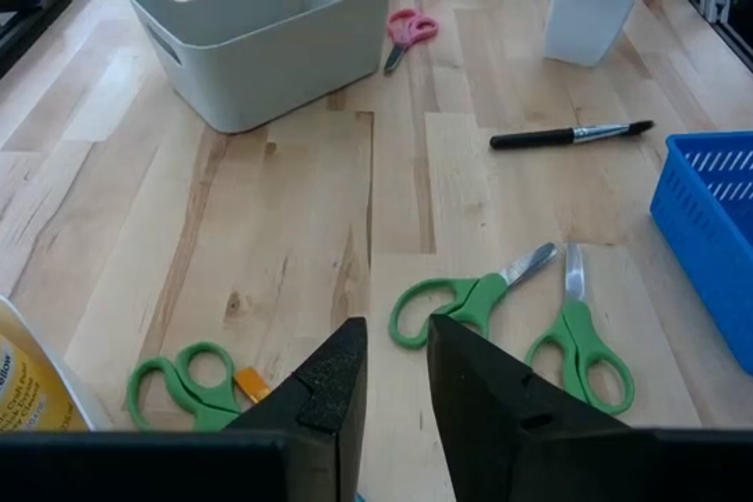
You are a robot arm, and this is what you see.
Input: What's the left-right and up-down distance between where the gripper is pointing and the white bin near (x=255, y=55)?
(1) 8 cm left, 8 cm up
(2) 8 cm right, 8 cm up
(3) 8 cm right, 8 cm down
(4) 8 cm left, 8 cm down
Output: 1
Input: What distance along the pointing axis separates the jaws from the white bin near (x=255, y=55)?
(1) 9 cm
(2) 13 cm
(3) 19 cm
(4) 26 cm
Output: 4
